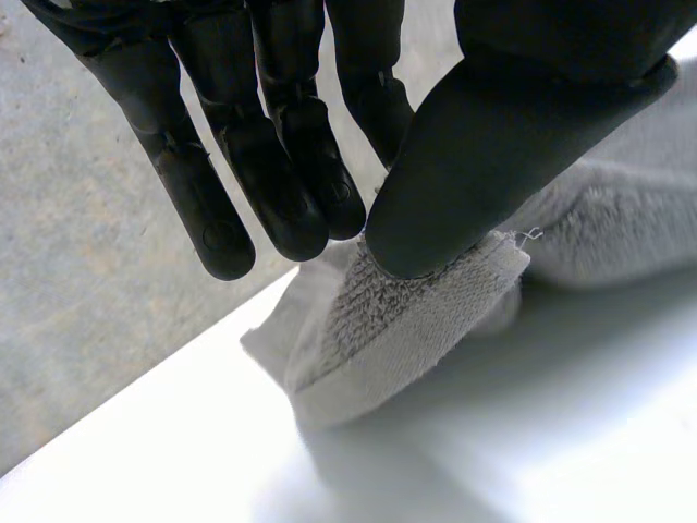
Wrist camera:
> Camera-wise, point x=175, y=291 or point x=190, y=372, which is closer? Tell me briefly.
Point x=190, y=372 is closer to the camera.
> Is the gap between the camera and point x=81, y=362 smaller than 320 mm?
no
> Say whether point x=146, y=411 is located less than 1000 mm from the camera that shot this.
yes
